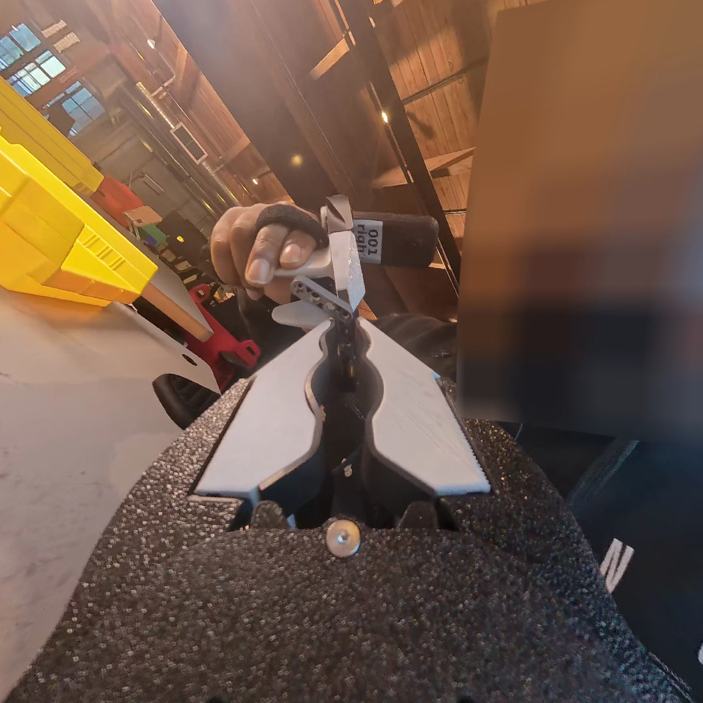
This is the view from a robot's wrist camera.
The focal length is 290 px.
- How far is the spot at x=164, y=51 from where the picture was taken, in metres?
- 4.129m
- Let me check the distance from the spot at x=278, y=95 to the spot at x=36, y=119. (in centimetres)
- 342.5cm
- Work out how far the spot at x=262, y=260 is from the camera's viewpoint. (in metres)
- 0.170m
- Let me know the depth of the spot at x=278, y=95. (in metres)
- 3.229m
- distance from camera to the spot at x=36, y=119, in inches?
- 26.3in
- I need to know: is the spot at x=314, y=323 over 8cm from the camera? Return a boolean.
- true
